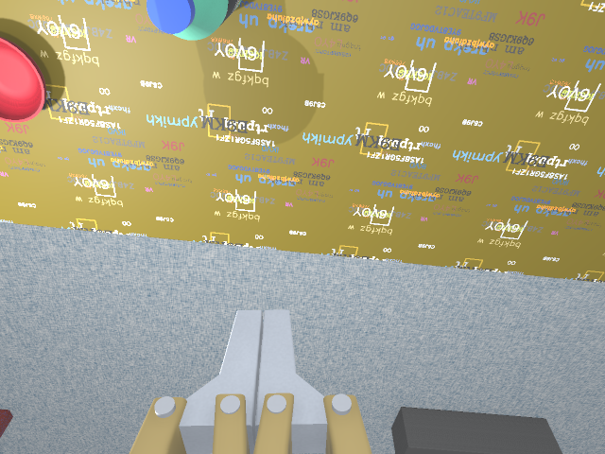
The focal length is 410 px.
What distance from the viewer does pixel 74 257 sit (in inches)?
62.87

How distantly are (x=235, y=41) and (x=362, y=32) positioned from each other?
0.137m

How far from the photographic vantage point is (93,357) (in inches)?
77.31

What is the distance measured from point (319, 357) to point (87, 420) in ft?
4.627

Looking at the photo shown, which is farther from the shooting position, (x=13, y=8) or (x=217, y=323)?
(x=217, y=323)

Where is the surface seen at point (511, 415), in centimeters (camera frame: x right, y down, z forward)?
(111.0, 100.0, 218.6)

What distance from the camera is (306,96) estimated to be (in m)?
0.483

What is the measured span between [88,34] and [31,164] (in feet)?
0.656

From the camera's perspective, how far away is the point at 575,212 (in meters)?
0.570

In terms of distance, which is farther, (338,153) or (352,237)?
(352,237)

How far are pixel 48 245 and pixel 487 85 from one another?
1.619m

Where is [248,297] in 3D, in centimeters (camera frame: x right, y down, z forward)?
(-22.5, 29.1, 170.6)

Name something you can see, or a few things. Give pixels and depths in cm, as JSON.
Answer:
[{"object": "bowl", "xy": [19, 84], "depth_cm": 47.7}]

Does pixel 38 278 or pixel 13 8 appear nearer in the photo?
pixel 13 8

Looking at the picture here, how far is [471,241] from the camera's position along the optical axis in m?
0.603

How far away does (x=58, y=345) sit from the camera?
191.4cm

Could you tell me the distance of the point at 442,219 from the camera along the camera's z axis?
1.907ft

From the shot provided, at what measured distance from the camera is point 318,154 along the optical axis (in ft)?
1.726
